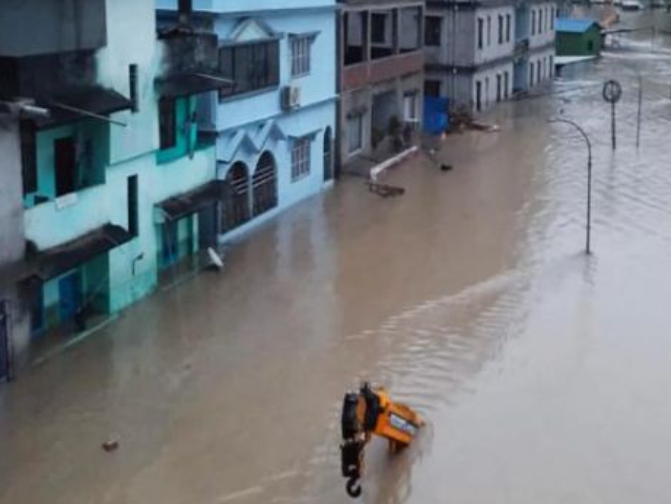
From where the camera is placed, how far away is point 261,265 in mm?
23868

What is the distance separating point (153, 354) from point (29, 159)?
3.65 metres

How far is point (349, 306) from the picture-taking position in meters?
21.6

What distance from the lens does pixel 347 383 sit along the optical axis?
17.9 meters

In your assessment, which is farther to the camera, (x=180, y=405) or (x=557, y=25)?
(x=557, y=25)

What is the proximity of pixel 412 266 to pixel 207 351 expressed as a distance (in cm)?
645

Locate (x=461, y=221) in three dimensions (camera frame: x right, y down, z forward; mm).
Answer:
(3134, -760, 28235)

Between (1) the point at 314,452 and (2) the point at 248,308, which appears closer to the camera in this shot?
(1) the point at 314,452

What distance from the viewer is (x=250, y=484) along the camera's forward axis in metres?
14.6

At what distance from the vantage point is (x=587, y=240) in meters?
25.9

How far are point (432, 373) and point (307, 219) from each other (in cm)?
1003

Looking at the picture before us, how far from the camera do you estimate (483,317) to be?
2098 centimetres

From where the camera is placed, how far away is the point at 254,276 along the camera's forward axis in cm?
2308

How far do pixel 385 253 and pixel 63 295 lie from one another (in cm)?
795

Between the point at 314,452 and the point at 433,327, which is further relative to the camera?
the point at 433,327

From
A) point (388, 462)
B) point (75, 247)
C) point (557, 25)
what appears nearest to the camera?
point (388, 462)

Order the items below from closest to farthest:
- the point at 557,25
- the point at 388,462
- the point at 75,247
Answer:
1. the point at 388,462
2. the point at 75,247
3. the point at 557,25

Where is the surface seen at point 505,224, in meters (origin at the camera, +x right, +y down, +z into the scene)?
(4.20, -0.68, 28.02)

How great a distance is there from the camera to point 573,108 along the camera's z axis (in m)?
47.4

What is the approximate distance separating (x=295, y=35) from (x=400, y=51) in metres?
11.3

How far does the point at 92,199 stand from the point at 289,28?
10039 mm

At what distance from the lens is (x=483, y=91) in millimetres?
46011

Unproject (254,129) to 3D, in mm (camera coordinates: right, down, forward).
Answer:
(-1829, -2779, 26035)
